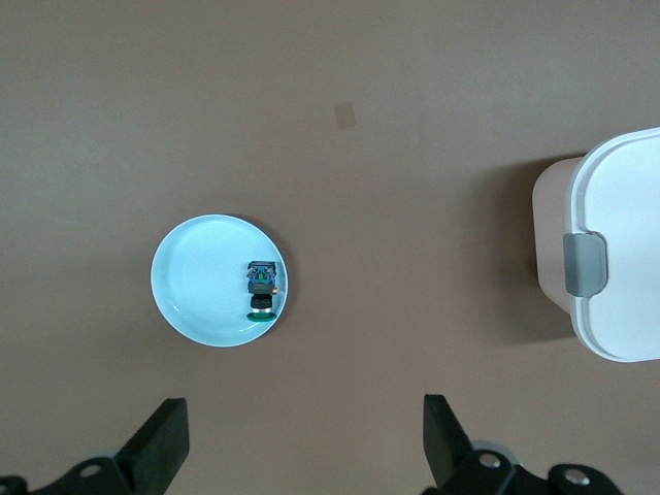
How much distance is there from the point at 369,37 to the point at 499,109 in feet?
0.62

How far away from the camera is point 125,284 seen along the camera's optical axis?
556 millimetres

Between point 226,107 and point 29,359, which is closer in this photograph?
point 226,107

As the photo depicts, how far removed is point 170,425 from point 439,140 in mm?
474

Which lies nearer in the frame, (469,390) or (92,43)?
(92,43)

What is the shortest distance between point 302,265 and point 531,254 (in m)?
0.31

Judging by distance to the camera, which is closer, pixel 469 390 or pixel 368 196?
pixel 368 196

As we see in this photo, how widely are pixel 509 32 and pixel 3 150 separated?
66.7 centimetres

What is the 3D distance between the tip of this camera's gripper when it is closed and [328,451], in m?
0.50

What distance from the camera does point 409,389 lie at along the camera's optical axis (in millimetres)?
586

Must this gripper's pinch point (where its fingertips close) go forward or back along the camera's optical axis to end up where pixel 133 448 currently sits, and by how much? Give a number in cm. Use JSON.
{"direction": "back", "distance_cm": 4.9}

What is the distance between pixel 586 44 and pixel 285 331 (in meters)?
0.54

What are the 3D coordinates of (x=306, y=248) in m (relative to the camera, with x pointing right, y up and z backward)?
(-0.036, 0.005, -0.545)

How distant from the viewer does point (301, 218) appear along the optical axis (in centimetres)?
53.7

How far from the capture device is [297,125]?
513 mm

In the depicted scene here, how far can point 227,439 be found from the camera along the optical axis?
60.3 cm

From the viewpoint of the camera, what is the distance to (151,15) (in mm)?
489

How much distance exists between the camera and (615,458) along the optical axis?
607 mm

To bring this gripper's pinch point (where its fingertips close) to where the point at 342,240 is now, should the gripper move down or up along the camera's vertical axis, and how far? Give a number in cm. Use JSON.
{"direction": "up", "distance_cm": 7.7}

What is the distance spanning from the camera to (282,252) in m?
0.55

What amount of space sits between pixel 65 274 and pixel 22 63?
275 mm

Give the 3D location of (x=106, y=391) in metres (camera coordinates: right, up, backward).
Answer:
(-0.336, -0.207, -0.588)

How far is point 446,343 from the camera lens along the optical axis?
0.57 m

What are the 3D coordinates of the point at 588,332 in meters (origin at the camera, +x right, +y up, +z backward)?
(0.262, -0.083, -0.408)

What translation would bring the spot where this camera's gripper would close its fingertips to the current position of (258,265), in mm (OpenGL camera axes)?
(-88, 44, -361)
